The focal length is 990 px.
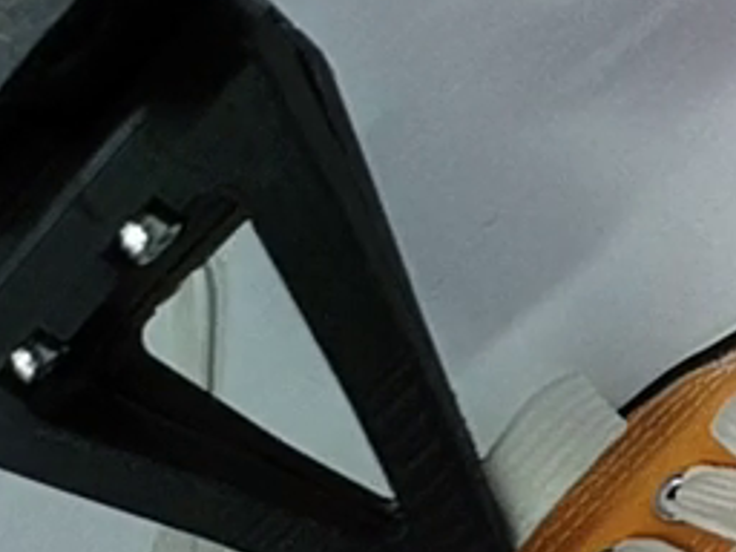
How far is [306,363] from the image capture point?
23.7 centimetres

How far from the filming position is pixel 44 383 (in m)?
0.12

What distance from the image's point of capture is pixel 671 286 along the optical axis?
8.51 inches

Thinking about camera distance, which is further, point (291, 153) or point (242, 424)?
point (242, 424)

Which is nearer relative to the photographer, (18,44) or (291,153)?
(18,44)

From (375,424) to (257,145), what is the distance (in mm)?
37

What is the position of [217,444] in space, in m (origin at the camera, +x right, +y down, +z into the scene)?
(-0.020, 0.022, 0.128)

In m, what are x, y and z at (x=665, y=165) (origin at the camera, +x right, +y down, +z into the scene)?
(0.071, -0.027, 0.228)

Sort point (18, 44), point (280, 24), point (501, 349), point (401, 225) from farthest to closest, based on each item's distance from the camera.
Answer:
1. point (401, 225)
2. point (501, 349)
3. point (280, 24)
4. point (18, 44)

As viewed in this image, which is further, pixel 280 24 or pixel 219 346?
pixel 219 346

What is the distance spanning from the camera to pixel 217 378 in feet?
0.80

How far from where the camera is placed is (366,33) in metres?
0.27

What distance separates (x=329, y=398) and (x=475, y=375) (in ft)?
0.12

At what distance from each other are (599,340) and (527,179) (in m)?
0.04

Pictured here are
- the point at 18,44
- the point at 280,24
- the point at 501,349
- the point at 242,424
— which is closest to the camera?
the point at 18,44

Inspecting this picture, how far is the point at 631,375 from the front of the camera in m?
0.21

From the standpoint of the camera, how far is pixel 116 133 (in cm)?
10.4

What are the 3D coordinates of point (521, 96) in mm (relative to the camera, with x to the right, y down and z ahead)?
(39, -46, 249)

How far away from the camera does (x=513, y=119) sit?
0.810ft

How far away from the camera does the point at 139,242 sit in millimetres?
112

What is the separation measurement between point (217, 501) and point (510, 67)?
0.17m

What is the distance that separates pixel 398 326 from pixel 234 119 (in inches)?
1.20

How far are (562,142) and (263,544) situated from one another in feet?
0.49
